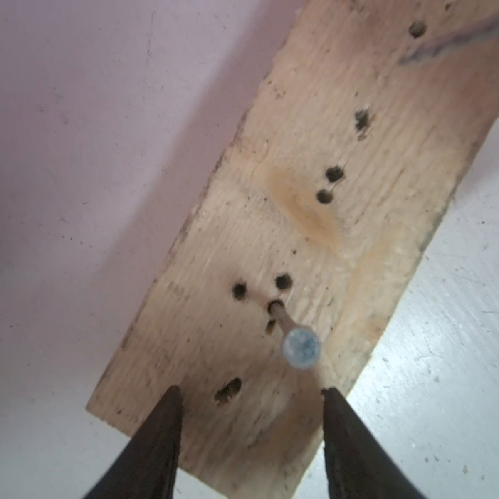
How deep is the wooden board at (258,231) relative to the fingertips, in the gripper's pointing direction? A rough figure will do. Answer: 3 centimetres
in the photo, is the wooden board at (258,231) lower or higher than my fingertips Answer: higher
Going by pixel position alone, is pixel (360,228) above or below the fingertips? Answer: above
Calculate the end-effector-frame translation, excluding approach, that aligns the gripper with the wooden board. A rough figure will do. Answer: 0 centimetres right, then 5 centimetres up
